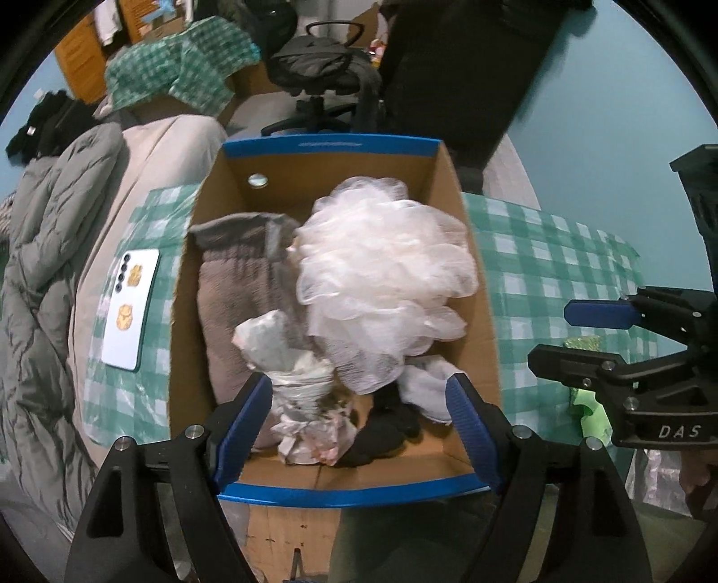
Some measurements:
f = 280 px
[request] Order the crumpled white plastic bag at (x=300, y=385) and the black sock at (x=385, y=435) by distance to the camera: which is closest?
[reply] The crumpled white plastic bag
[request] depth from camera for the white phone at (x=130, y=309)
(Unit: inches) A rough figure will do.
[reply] 10 inches
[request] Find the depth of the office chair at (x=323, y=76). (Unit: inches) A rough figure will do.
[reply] 30 inches
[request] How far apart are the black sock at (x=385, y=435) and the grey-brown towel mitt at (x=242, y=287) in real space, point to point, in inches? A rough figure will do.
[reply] 7 inches
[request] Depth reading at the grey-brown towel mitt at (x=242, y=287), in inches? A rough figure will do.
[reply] 7 inches
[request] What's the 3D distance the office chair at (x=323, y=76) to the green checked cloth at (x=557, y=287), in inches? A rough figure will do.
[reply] 40 inches
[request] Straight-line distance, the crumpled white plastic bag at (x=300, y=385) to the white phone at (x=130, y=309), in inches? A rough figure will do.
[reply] 10 inches
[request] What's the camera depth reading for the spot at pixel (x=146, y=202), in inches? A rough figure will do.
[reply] 12 inches
